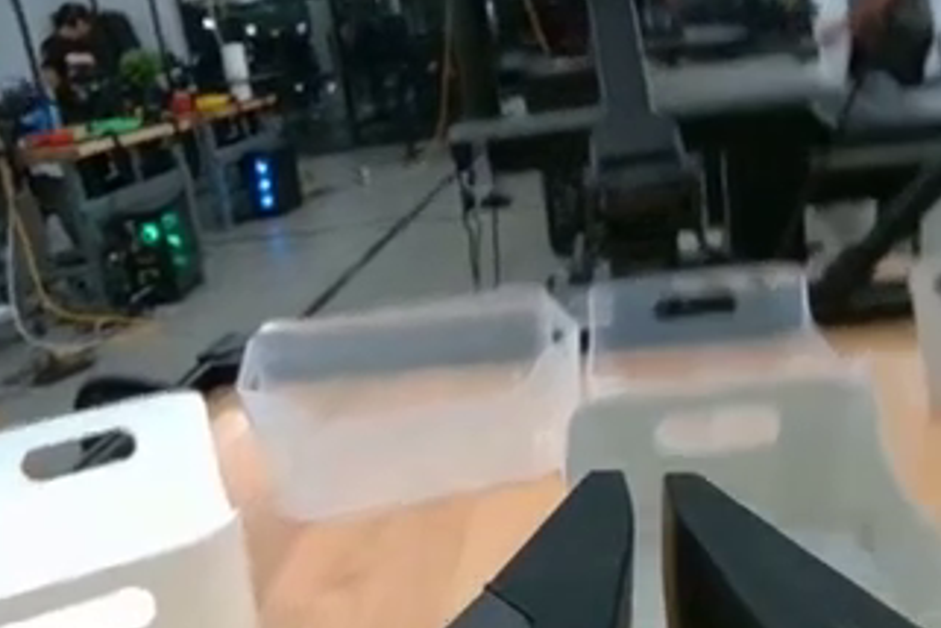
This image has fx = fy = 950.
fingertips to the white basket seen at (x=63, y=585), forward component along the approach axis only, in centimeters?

Roughly 18.3cm ahead of the tips.

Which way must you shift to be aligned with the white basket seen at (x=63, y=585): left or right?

Left, that's it.

